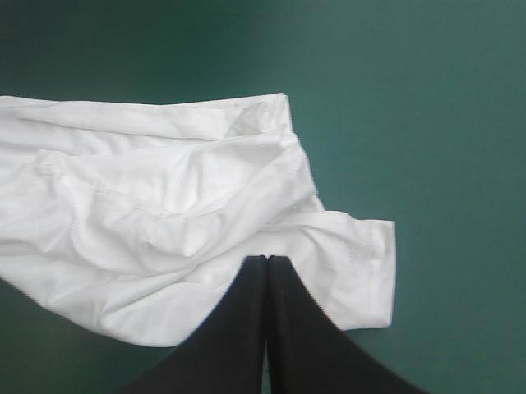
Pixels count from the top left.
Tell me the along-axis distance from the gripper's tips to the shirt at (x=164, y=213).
The shirt at (x=164, y=213) is 26.2 cm ahead.
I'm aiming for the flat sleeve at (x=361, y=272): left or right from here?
Right for the flat sleeve at (x=361, y=272).
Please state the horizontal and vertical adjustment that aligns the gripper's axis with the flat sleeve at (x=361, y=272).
Move 8.8 cm right and 13.8 cm down.
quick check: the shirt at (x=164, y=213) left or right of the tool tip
Left for the shirt at (x=164, y=213).
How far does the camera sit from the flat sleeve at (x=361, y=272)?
Somewhere near 37.1 cm.
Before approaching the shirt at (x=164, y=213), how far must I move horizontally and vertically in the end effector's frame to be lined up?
You'd move 9.9 cm left and 10.3 cm down.
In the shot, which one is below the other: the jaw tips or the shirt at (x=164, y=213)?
In the shot, the jaw tips are below the shirt at (x=164, y=213).
